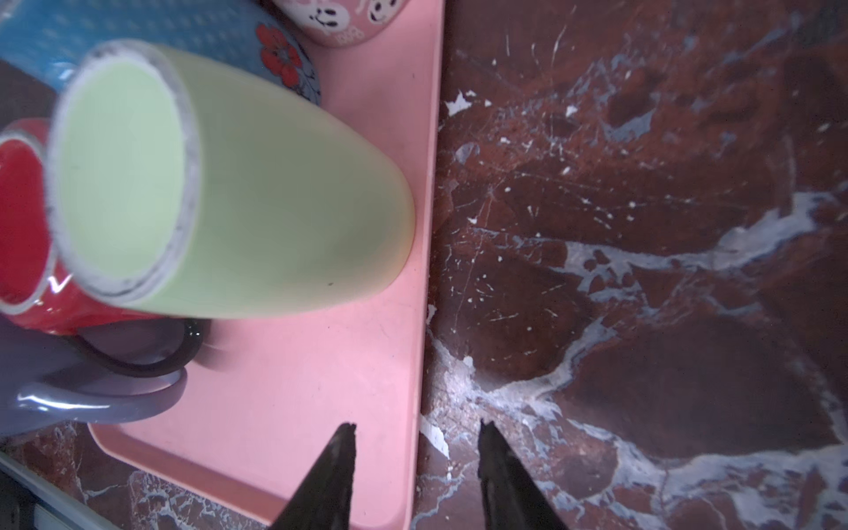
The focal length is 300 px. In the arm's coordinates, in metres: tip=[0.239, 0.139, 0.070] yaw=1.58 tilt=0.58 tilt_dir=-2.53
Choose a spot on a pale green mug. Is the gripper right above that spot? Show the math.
Pale green mug: pixel (275, 206)
Where the gripper would land: (451, 372)
Offset right in the image ~ -0.023 m
Offset up in the image ~ 0.064 m
Image right, in the arm's axes = (cos(yaw), sin(yaw)) = (cos(1.58), sin(1.58)) = (-0.009, 1.000)
Image up, in the arm's axes = (-sin(yaw), cos(yaw)) = (-1.000, -0.009)
Move = offset right * image right + offset up * image up = -0.023 * (-0.009, 1.000) + 0.064 * (-1.000, -0.009) = (-0.064, -0.024) m
Goal = tip + move = (0.239, 0.139) + (-0.064, -0.024) = (0.175, 0.115) m
Length of the move = sqrt((-0.064)**2 + (-0.024)**2) = 0.068 m
Lined up (within 0.02 m)? 0.068 >= 0.02, so no
